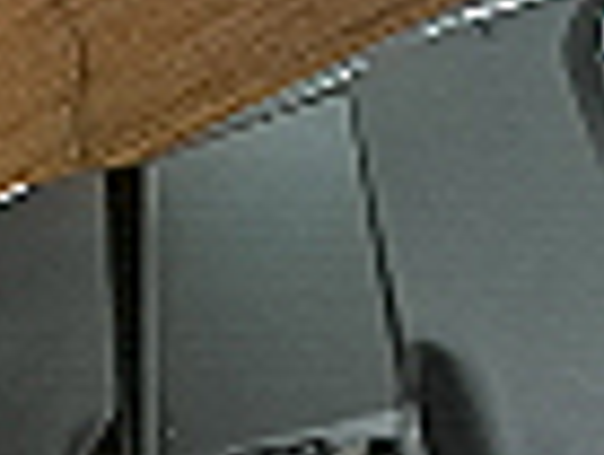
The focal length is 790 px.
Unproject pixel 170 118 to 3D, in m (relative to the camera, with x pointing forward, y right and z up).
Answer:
(0.867, -0.142, 0.118)

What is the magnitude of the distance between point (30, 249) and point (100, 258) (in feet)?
0.203

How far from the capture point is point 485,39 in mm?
464

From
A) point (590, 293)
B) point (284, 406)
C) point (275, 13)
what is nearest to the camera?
point (590, 293)

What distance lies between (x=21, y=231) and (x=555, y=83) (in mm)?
375

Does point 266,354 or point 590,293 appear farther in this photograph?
point 266,354

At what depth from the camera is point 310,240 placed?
49.4 cm

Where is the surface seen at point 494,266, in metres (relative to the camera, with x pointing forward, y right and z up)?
(0.427, 0.104, -0.022)

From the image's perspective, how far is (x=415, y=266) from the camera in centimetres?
44.5

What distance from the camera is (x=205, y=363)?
507mm

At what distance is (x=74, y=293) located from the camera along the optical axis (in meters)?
0.538

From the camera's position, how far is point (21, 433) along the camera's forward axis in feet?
1.722

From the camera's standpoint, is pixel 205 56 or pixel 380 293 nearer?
pixel 380 293

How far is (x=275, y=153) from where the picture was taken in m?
0.519

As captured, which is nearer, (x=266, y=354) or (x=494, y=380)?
(x=494, y=380)

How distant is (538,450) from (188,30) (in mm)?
628

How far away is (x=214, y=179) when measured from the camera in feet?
1.774

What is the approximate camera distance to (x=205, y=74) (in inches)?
33.75

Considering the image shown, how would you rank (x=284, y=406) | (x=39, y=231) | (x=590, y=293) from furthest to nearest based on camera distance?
(x=39, y=231) → (x=284, y=406) → (x=590, y=293)

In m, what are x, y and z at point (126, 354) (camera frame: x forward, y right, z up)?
(0.516, -0.115, -0.084)

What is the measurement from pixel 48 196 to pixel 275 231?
7.02 inches

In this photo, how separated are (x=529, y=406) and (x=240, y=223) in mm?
221

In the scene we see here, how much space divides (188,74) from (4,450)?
471 millimetres
